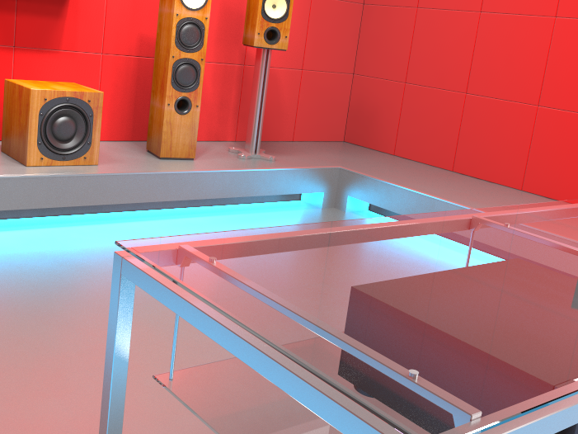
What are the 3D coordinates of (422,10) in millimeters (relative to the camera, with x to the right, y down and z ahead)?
(880, -1361, 4804)

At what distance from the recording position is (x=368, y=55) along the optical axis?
5192 mm

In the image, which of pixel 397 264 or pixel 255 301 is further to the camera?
pixel 397 264

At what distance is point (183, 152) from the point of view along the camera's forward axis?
3.92 m

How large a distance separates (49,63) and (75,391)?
2.41 m

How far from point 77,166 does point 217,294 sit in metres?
2.78

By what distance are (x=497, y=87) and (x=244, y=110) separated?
1584 millimetres

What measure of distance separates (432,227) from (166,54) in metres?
2.76

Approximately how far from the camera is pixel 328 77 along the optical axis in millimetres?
5169

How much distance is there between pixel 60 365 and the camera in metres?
2.07

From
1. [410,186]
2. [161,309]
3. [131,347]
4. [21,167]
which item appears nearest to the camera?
[131,347]

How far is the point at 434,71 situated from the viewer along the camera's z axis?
476cm

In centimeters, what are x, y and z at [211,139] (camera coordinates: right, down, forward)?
(-50, -50, 467)

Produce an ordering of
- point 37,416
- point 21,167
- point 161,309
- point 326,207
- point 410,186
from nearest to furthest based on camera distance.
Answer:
point 37,416 → point 161,309 → point 21,167 → point 410,186 → point 326,207

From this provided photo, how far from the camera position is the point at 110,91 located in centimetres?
412

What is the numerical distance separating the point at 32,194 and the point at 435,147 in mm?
2673

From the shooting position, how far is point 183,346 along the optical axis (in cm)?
230

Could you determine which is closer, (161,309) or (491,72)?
(161,309)

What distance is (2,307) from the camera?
7.83ft

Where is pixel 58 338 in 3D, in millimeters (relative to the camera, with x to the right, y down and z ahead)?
(-706, 372, 2224)

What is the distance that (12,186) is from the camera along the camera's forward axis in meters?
3.10

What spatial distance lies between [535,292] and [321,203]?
10.9 ft
